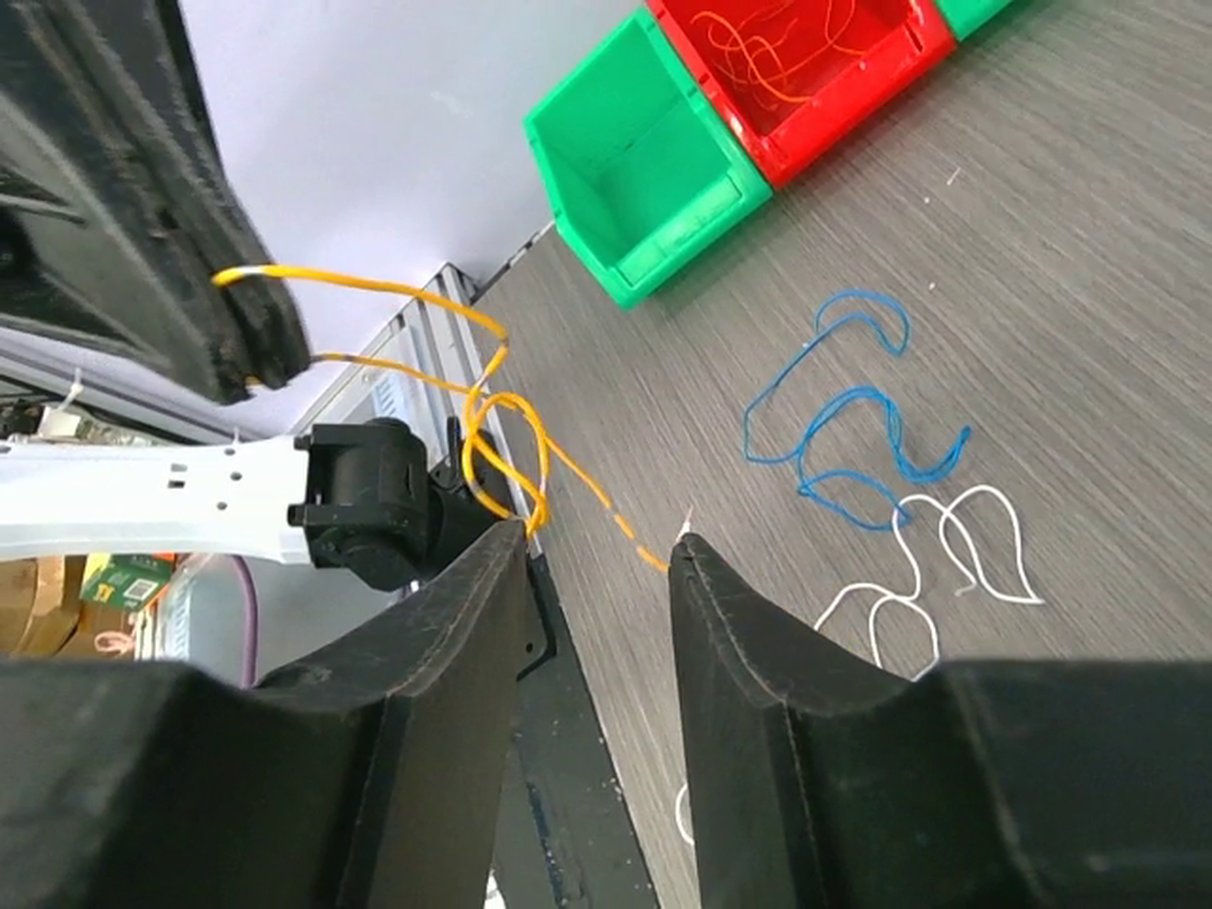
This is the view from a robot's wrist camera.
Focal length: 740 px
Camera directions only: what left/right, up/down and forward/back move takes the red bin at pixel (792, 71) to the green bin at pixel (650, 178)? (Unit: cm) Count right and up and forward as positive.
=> (-9.2, -4.9, 6.6)
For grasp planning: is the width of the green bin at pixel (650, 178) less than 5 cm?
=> no
